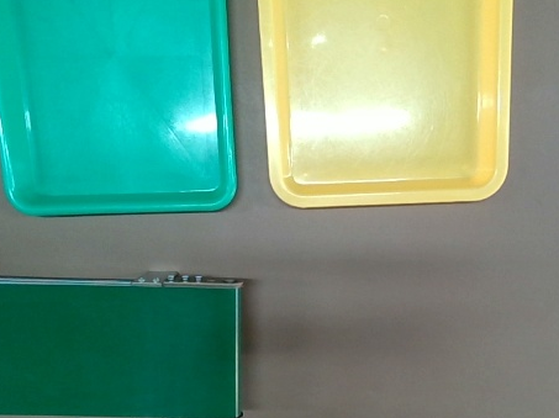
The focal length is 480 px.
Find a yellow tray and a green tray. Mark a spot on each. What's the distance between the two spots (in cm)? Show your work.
Yellow tray: pixel (389, 63), depth ≈ 52.8 cm
Green tray: pixel (109, 75), depth ≈ 52.0 cm
Difference across the image ≈ 30.9 cm
Depth difference = 52.8 - 52.0 = 0.8 cm
Total distance = √(difference across the image² + depth difference²) = √(30.9² + 0.8²) = 30.9 cm
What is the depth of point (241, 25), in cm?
51.4
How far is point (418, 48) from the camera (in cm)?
52.6
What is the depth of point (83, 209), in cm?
52.7
